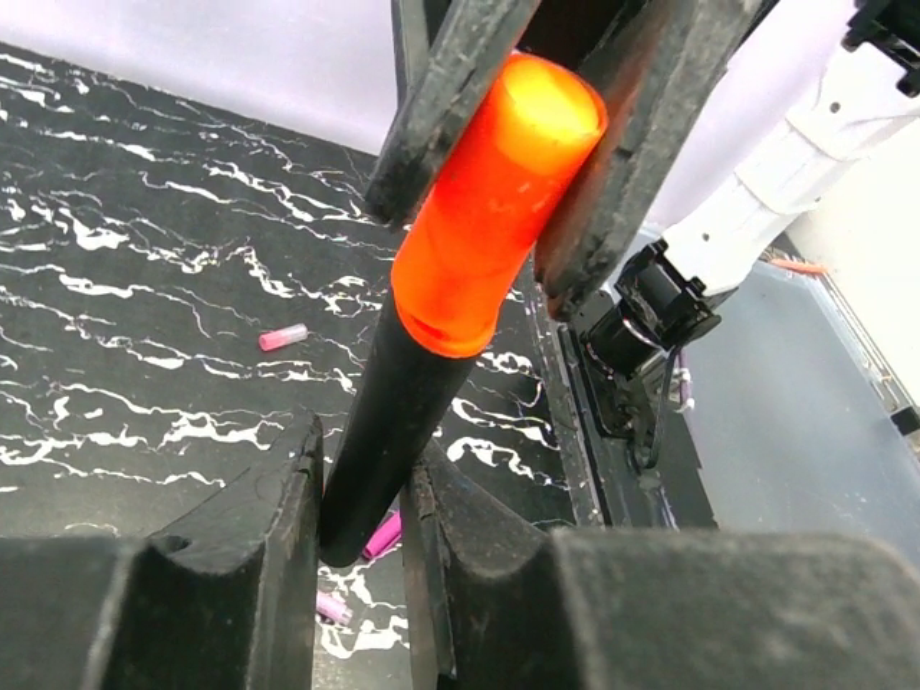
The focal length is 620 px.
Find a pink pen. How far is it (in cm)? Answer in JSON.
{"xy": [338, 611], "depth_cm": 38.6}
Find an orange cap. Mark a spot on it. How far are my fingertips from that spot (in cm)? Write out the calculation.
Where the fingertips would meet: pixel (361, 425), depth ≈ 14.9 cm
Orange cap: pixel (532, 135), depth ≈ 6.4 cm
Forward = object depth - fingertip depth = 6.4 - 14.9 = -8.5 cm
Right of the fingertips ≈ 1.9 cm
Down from the fingertips ≈ -4.0 cm
Total distance = √(forward² + right² + down²) = √((-8.5)² + 1.9² + (-4.0)²) = 9.6 cm
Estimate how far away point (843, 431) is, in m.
0.730
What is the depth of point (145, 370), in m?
0.444
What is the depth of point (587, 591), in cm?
3.2
